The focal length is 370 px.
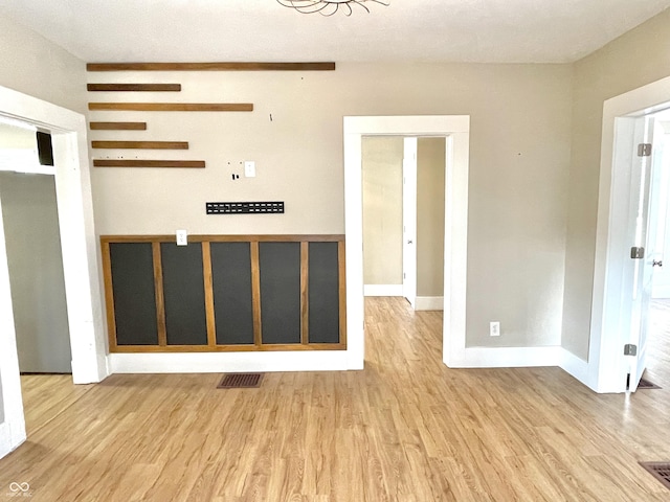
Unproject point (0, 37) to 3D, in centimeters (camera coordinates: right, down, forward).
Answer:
(-192, -123, 213)

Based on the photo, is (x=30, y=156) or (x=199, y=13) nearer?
(x=199, y=13)

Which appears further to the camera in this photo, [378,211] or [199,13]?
[378,211]

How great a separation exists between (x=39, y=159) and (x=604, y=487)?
411cm

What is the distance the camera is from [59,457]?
82.2 inches

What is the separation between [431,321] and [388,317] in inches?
20.9

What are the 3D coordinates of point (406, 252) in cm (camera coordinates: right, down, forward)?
(105, 2, 541)

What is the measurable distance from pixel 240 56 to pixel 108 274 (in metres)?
2.04

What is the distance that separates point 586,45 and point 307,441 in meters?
3.25

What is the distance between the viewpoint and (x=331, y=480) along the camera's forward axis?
6.18 ft

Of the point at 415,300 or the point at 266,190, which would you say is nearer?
the point at 266,190

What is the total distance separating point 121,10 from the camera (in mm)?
2105

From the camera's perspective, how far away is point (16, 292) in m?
3.07

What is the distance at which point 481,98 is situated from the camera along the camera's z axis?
2928 millimetres

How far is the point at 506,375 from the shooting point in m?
3.02

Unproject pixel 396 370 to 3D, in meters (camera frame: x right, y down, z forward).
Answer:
(0.52, 1.01, 3.13)

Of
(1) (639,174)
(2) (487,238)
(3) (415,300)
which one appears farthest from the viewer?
(3) (415,300)

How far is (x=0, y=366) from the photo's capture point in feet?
6.96

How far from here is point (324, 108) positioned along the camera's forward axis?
9.59ft

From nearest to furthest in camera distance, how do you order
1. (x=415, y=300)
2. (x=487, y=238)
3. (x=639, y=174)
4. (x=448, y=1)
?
(x=448, y=1) → (x=639, y=174) → (x=487, y=238) → (x=415, y=300)

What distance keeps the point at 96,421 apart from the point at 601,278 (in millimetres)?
3615

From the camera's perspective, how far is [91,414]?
252cm

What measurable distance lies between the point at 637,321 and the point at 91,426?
151 inches
